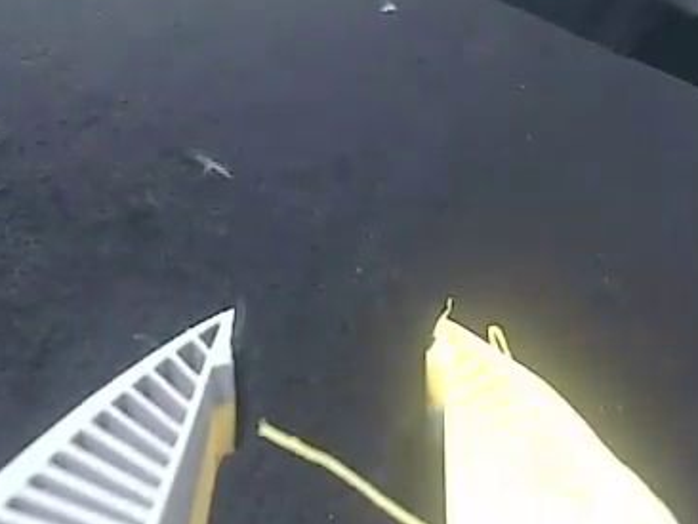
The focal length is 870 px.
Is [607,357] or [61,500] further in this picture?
[607,357]

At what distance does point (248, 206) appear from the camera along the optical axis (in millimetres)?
286

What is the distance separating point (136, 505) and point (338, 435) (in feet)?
0.51

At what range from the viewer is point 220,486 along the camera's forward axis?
0.720 feet

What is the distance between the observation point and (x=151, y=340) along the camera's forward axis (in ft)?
0.79

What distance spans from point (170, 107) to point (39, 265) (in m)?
0.09

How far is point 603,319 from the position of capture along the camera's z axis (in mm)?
298

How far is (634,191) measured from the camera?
35.3cm

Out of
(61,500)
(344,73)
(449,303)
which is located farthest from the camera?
(344,73)

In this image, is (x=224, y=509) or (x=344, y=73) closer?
(x=224, y=509)

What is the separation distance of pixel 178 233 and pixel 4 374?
69 millimetres

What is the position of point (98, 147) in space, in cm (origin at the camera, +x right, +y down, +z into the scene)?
(-8.3, -3.8, 28.5)

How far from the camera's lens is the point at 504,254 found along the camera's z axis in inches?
12.05

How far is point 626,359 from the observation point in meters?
0.29

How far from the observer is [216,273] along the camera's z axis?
0.867 ft

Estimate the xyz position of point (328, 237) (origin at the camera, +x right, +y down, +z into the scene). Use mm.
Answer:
(-7, -8, 288)

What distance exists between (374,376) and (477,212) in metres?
0.09

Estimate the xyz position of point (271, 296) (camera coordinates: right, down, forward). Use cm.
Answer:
(-2.3, 1.0, 26.4)

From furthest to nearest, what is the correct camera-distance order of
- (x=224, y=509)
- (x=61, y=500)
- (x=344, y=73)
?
(x=344, y=73) > (x=224, y=509) > (x=61, y=500)

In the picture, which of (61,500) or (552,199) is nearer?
(61,500)

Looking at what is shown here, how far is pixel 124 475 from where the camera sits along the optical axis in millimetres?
90

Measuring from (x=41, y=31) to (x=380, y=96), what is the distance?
13.3 cm

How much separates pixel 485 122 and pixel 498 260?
0.08 m
